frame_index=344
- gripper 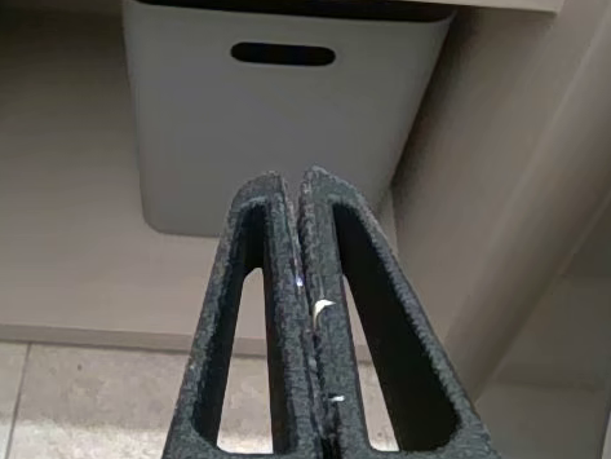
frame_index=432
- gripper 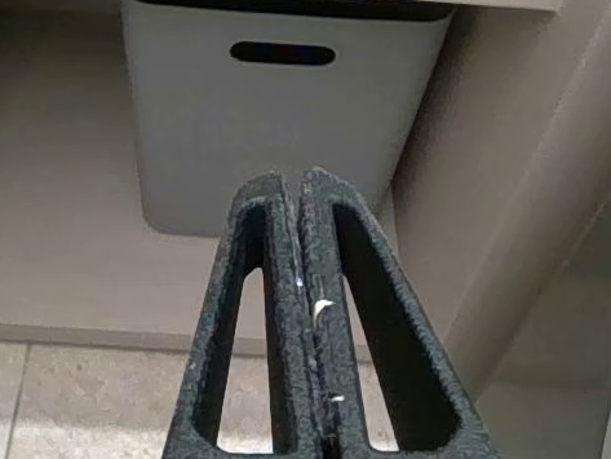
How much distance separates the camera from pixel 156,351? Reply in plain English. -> The estimated depth of pixel 156,351 from the camera is 841 mm.
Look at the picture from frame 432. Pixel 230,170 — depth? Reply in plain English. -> The range from the camera to pixel 230,170 is 796 mm.
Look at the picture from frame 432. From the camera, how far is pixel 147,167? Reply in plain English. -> Along the camera's viewing axis, pixel 147,167 is 790 mm out.
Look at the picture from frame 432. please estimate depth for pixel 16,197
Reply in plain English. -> The distance between the lens and pixel 16,197 is 877 mm.
